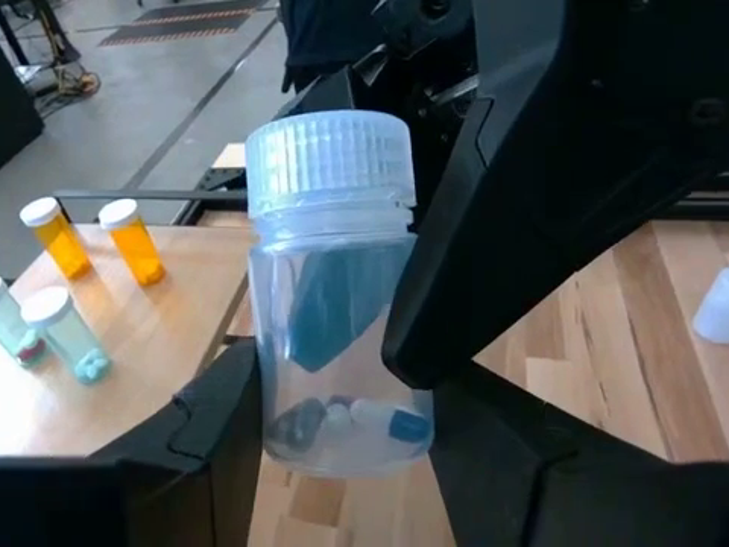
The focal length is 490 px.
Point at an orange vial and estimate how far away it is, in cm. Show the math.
Pixel: (40, 215)
Edges: (34, 202), (79, 276)
Size in the image = √((79 - 34)² + (276 - 202)²) = 87 px
Actual size ≈ 6.3 cm
Distance = focal length × actual size / size in the image = 490 × 6.3 / 87 = 35.5 cm
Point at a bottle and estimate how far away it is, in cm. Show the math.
Pixel: (348, 423)
Edges: (321, 112), (352, 476)
Size in the image = √((352 - 321)² + (476 - 112)²) = 365 px
Actual size ≈ 6.5 cm
Distance = focal length × actual size / size in the image = 490 × 6.5 / 365 = 8.7 cm
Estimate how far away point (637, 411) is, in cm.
37.5
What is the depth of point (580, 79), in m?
0.074
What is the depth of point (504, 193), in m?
0.080
